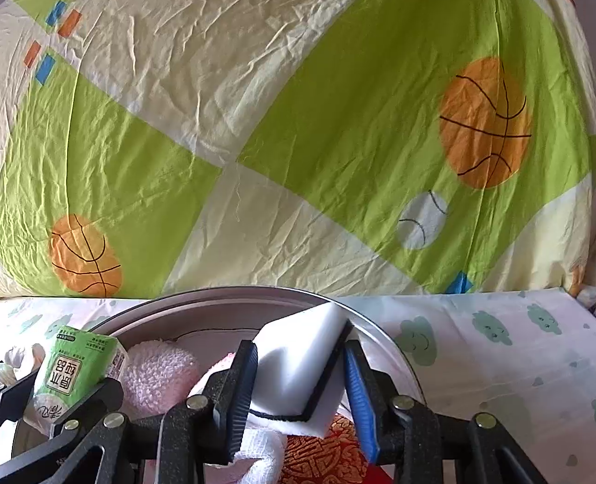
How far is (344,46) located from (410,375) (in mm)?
286

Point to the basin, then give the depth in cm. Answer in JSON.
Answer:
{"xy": [220, 296], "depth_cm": 25.4}

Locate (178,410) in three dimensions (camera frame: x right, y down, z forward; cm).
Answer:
(-3.5, 4.7, 6.6)

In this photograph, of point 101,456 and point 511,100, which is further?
point 511,100

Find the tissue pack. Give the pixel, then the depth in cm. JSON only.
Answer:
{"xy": [72, 363], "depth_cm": 10.7}

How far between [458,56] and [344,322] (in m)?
0.317

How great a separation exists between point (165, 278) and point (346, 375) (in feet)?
1.052

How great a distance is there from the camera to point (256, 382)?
107 mm

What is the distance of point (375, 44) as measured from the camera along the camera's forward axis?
23.5 centimetres

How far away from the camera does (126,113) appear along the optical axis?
0.250 meters

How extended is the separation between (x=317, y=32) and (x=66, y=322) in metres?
0.503

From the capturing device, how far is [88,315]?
33.1 cm

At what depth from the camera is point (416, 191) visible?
0.293m

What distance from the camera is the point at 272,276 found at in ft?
1.152

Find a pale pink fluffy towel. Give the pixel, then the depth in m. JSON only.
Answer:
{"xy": [160, 373], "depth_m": 0.187}

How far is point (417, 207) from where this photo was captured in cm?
29.9

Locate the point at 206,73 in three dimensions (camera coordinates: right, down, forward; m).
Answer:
(-0.091, -0.173, 0.242)

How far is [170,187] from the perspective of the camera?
0.949 ft

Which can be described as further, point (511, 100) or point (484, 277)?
point (484, 277)

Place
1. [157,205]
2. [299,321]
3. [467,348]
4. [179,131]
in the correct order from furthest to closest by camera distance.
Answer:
[157,205] > [179,131] > [467,348] > [299,321]
